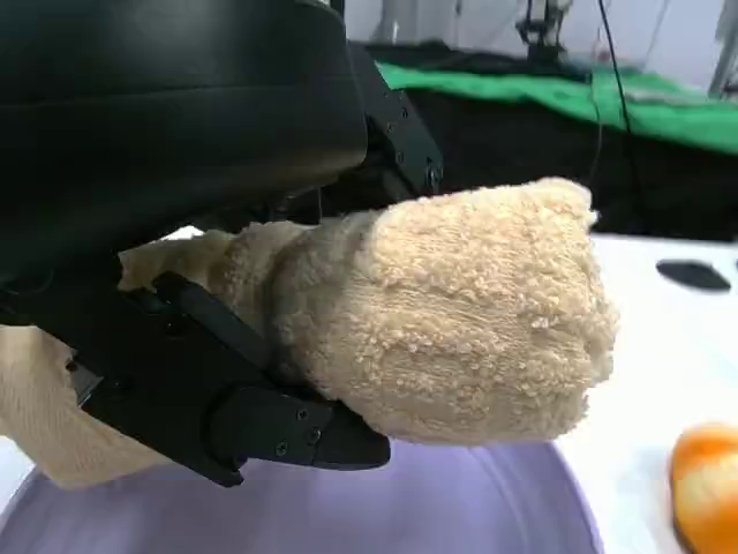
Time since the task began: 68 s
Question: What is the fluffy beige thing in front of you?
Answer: a terry cloth towel

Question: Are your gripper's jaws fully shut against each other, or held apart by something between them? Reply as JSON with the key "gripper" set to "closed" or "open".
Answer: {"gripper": "open"}

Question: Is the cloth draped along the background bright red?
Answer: No, the cloth in the background is green and black.

Question: As seen in the photo, which lies farther from the camera: point (688, 447) or point (287, 125)? Answer in a sentence.
Answer: When point (688, 447) and point (287, 125) are compared by camera distance, the farther is point (688, 447).

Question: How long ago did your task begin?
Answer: 68 seconds

Question: Between the plate near (347, 513) and point (173, 112), what's closest to the camera? Answer in a sentence.
Answer: Of the two, the plate near (347, 513) and point (173, 112), the one nearest the camera is point (173, 112).

